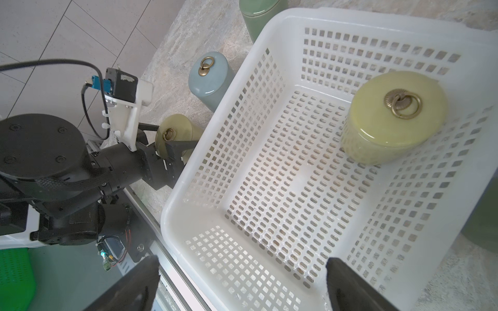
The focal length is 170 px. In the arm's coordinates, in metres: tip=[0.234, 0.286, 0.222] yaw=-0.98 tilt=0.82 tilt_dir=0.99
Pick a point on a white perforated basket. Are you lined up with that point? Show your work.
White perforated basket: pixel (188, 167)
Going straight down, the gripper lands at: (293, 231)
Offset right in the image: about -0.131 m
Offset up in the image: about 0.087 m
Image right, in the arm's axes = (cos(yaw), sin(yaw)) = (cos(-0.98), sin(-0.98)) = (0.557, -0.830)
Image up, in the arm's axes = (-sin(yaw), cos(yaw)) = (0.830, 0.557)
Move = offset right * image right + offset up * image up = -0.131 * (0.557, -0.830) + 0.087 * (0.830, 0.557) = (-0.001, 0.157) m
Target = tip + move = (0.234, 0.286) + (-0.001, 0.157) = (0.233, 0.443) m
Distance to move = sqrt((-0.001)^2 + 0.157^2) = 0.157 m
Lined up (within 0.02 m)? 0.157 >= 0.02, so no
